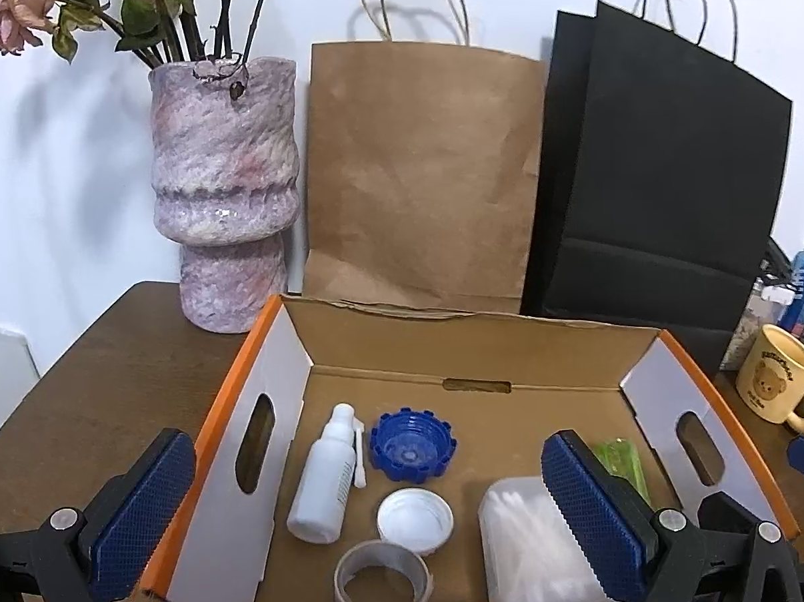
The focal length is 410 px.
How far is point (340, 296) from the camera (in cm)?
37.7
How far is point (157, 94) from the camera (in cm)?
25.1
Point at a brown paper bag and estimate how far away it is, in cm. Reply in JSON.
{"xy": [424, 174], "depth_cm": 32.3}
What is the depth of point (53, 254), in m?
0.462
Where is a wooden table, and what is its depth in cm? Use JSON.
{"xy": [103, 369], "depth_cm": 30.2}
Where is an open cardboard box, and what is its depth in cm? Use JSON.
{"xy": [476, 347], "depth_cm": 30.7}
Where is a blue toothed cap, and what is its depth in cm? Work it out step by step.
Position in the image: (413, 445)
Opposite edges: (369, 439), (454, 452)
Apparent size = √((454 − 369)² + (452 − 439)²) = 86 px
Real size ≈ 5.3 cm
Distance from the camera = focal length × real size / apparent size = 410 × 5.3 / 86 = 25.3 cm
